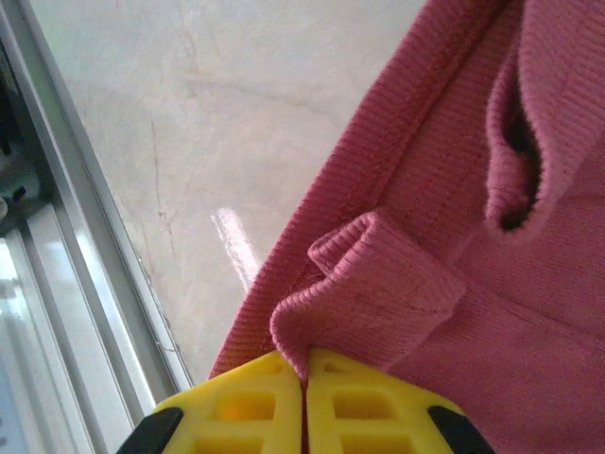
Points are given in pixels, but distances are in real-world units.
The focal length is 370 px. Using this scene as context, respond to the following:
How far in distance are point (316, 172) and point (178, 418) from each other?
0.134 metres

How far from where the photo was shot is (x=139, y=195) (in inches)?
8.14

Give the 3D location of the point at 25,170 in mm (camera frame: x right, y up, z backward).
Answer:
(-166, 35, -224)

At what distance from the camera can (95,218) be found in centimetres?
21.4

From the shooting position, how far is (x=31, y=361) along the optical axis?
21.7 cm

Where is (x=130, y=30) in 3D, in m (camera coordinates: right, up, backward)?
(-0.100, 0.118, -0.220)

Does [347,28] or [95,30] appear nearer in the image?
[347,28]

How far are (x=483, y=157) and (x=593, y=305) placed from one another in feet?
0.247

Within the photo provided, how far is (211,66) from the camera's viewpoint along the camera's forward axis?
0.201m

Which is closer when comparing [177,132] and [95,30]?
[177,132]

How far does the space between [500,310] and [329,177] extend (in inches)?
3.33

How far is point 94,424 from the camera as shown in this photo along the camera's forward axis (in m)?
0.201

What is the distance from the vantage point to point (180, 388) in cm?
18.8

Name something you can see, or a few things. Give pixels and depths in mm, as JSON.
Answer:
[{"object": "hem", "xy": [378, 284], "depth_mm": 88}]

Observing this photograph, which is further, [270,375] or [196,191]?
[196,191]

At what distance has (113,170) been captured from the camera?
213 millimetres

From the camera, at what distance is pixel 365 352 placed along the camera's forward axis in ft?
0.319

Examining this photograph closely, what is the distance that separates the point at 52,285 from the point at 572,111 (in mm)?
256
